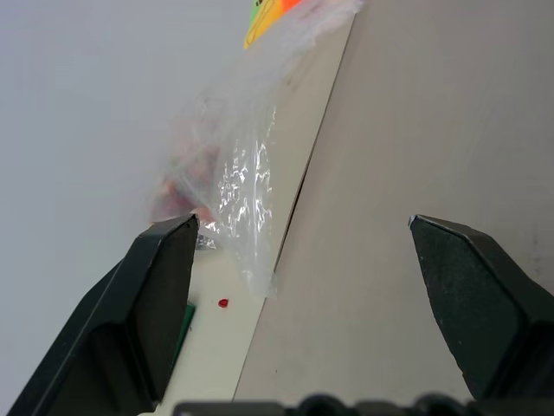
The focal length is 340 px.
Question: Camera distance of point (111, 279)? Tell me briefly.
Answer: The camera is 6.5 cm from point (111, 279).

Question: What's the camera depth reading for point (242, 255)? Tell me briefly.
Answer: The camera is 29.1 cm from point (242, 255).

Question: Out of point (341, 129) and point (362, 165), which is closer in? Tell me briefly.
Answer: It's point (362, 165).

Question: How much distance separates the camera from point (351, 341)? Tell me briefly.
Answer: 16.5 cm.

